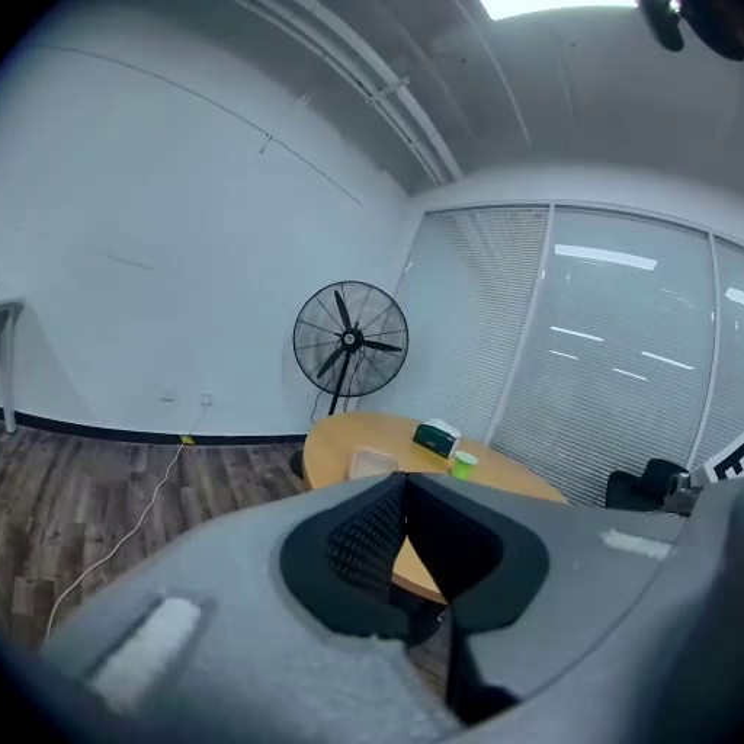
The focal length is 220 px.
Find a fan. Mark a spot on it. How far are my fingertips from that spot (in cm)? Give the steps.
Where the fingertips would meet: pixel (415, 471), depth ≈ 11.0 cm
Fan: pixel (350, 329), depth ≈ 139.3 cm
Ahead = object depth - fingertip depth = 139.3 - 11.0 = 128.3 cm
Right of the fingertips ≈ -33.2 cm
Down from the fingertips ≈ -32.2 cm
Straight-line distance = sqrt(ahead^2 + right^2 + down^2) = sqrt(128.3^2 + (-33.2)^2 + (-32.2)^2) = 136.4 cm
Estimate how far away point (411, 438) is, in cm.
88.2
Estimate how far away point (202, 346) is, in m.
1.078
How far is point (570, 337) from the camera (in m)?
1.014
